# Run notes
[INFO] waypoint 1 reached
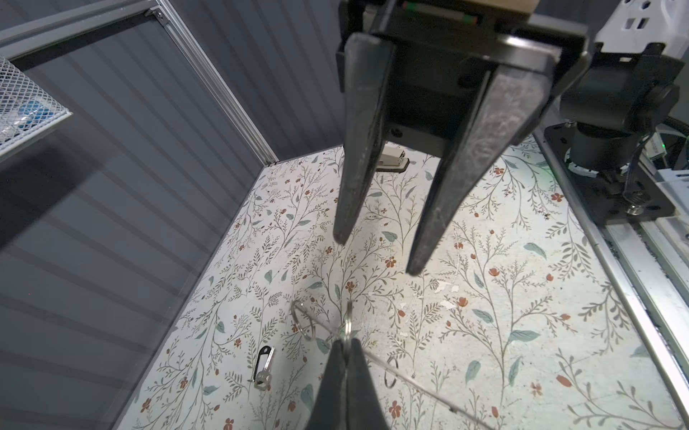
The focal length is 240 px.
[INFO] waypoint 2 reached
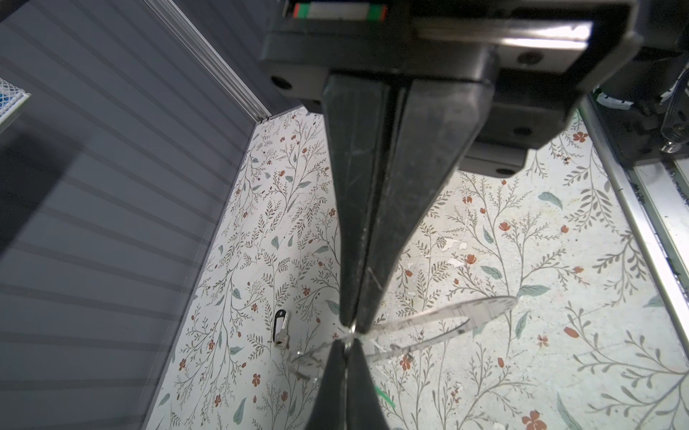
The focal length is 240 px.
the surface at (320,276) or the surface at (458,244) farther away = the surface at (320,276)
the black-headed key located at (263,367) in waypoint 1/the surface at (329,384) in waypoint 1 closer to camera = the surface at (329,384) in waypoint 1
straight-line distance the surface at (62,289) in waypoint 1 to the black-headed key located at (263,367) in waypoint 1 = 14.2 in
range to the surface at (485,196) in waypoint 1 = 15.6 in
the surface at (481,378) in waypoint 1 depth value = 10.2 in
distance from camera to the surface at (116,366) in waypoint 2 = 17.4 in
